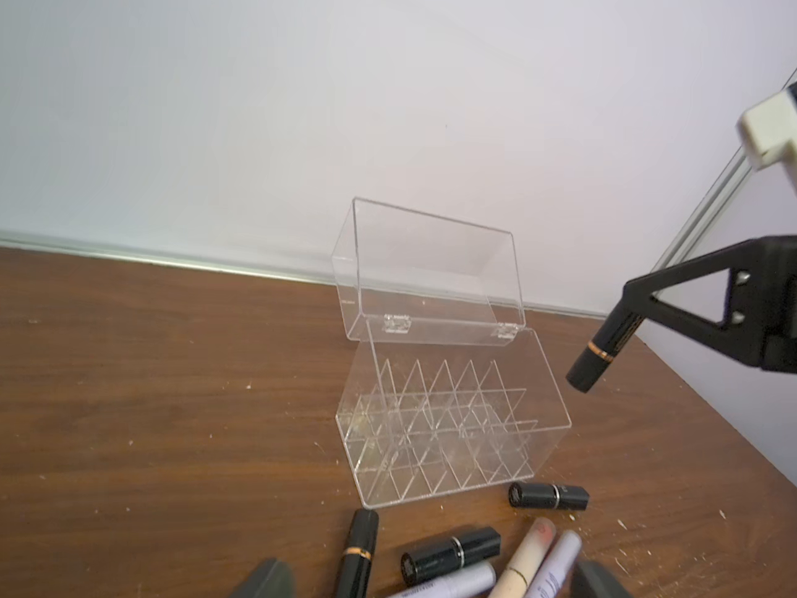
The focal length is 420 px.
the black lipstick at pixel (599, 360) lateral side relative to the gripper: right
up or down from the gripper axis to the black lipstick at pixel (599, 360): down
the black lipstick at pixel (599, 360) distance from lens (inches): 11.4
